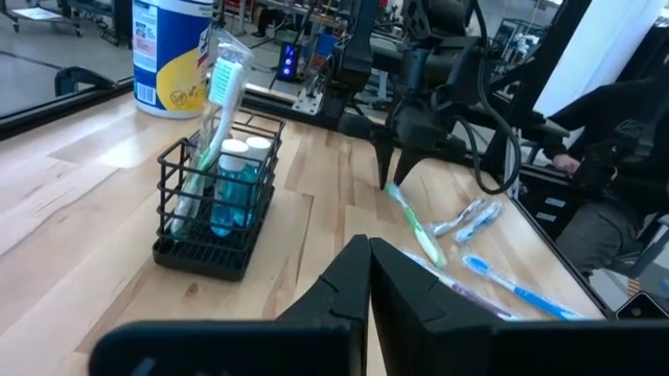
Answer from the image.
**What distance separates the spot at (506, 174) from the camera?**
68.4 cm.

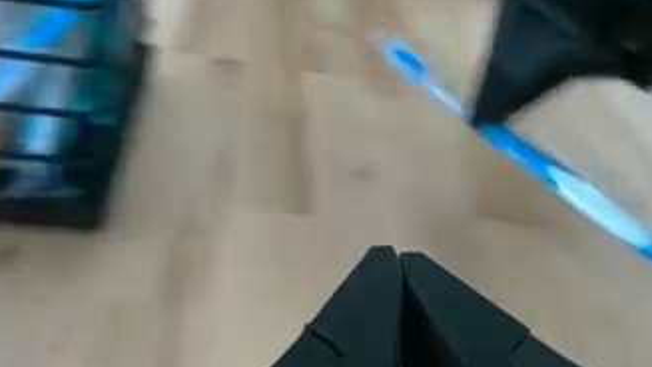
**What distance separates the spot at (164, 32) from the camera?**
41.7 cm.

